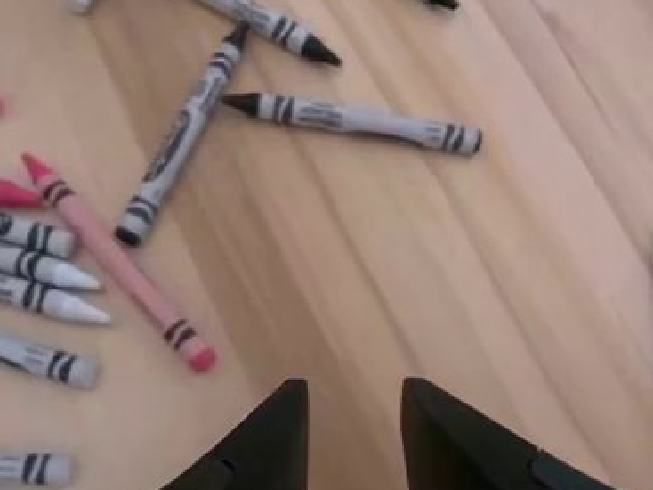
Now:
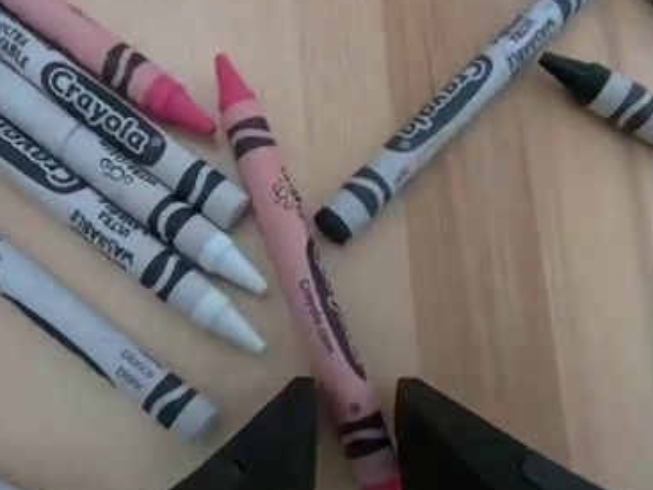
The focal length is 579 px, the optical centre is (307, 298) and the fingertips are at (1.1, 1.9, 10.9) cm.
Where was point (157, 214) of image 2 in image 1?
[19, 264]
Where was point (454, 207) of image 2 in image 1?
[199, 202]
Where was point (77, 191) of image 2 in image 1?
out of view
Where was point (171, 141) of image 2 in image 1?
[15, 216]
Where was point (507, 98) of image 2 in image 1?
[213, 128]
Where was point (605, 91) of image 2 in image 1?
[262, 106]
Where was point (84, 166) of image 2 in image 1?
out of view
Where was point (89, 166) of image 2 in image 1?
out of view
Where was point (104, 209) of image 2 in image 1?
out of view
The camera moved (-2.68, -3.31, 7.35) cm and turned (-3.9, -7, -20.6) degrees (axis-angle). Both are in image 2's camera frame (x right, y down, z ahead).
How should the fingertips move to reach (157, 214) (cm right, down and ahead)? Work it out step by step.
Same point in image 1: (19, 264)
Lens distortion: small
Corrected for the turn = (19, 264) rotated by (3.9, 7, 20.6) degrees = (134, 144)
Parallax in y = 144 - 214 = -70 px
Pixels from centre = 144 - 298 = -154 px
Depth = (focal length · move down - pixels from centre · move ahead) / parallax = (579 · (-3.31) - (-154) · 7.35) / (-70) = (-1916.49 - (-1131.9)) / (-70) = -784.59 / (-70) = 11.2 cm
Right of the camera = (x - centre x) · depth / focal length = (157 - 307) · 11.2 / 579 = -2.9 cm
Down from the camera = (y - centre y) · depth / focal length = (214 - 298) · 11.2 / 579 = -1.6 cm
Offset = (right, down, depth) - fingertips = (-2.9, -1.6, 11.2) - (1.1, 1.9, 10.9) = (-4.0, -3.5, 0.3) cm
Between the fingers? no
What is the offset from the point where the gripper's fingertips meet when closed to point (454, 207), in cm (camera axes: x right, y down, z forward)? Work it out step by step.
Same point in image 1: (199, 202)
Lens distortion: small
Corrected for the turn = (199, 202) rotated by (3.9, 7, 20.6) degrees = (316, 143)
Parallax in x = 316 - 454 = -138 px
Pixels from centre = 316 - 307 = 9 px
Depth = (focal length · move right - pixels from centre · move ahead) / parallax = (579 · (-2.68) - 9 · 7.35) / (-138) = (-1551.72 - 66.15) / (-138) = -1617.87 / (-138) = 11.7 cm
Right of the camera = (x - centre x) · depth / focal length = (454 - 307) · 11.7 / 579 = 3.0 cm
Down from the camera = (y - centre y) · depth / focal length = (207 - 298) · 11.7 / 579 = -1.8 cm
Offset = (right, down, depth) - fingertips = (3.0, -1.8, 11.7) - (1.1, 1.9, 10.9) = (1.9, -3.7, 0.8) cm
Between the fingers? no
